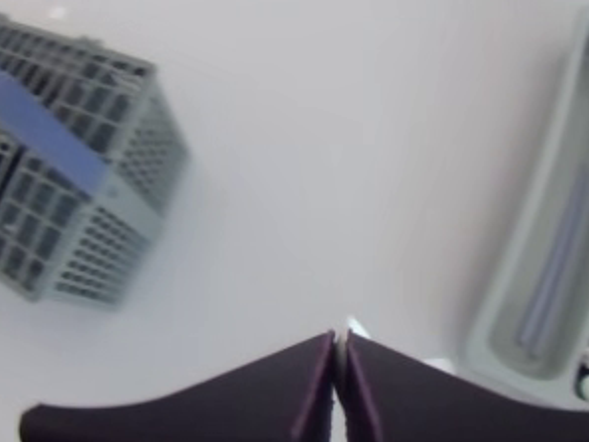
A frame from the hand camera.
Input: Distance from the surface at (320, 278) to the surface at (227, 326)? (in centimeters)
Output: around 7.7cm
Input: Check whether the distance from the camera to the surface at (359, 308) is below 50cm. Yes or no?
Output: yes
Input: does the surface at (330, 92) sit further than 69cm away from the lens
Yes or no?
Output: no
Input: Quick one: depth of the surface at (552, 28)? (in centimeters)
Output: around 39.2cm
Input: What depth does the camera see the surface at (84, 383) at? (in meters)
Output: around 0.310m
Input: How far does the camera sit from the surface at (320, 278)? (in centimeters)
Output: around 32.8cm
